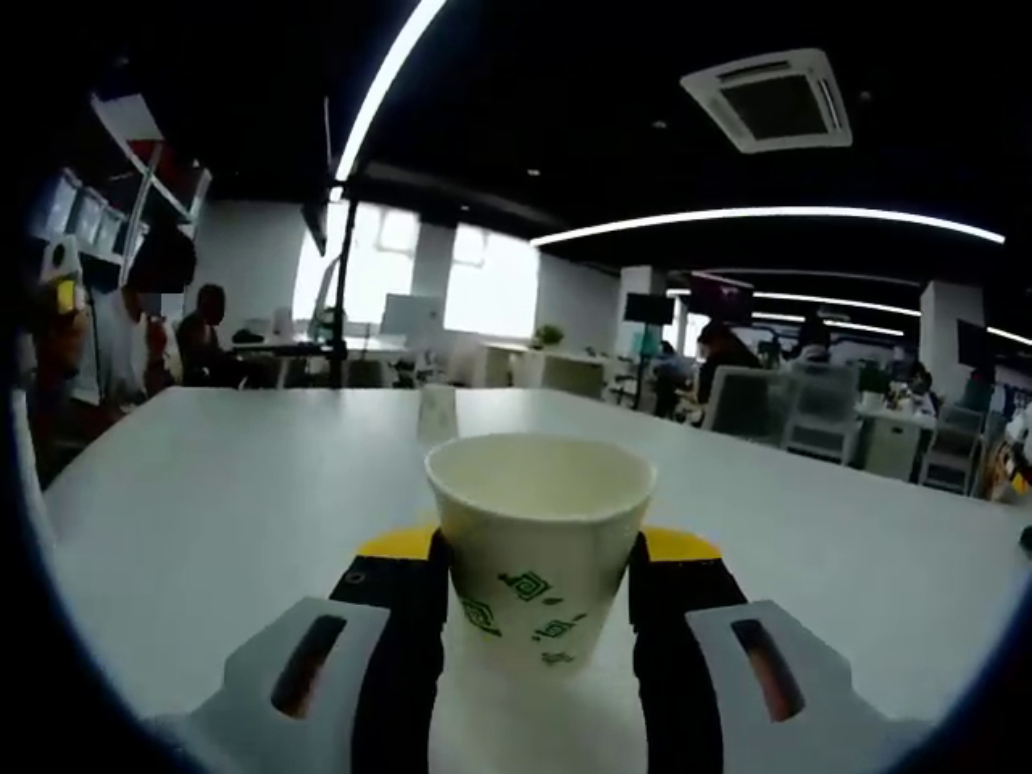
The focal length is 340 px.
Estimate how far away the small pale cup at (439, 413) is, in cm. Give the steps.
True size ~ 6.1 cm
Opposite edges: (418, 415), (457, 412)
Apparent size = sqrt((457 - 418)**2 + (415 - 412)**2) = 39 px
Depth = focal length * true size / apparent size = 340 * 6.1 / 39 = 53.2 cm
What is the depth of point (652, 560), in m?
0.085
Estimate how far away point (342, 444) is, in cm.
43.9
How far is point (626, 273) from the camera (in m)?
6.484
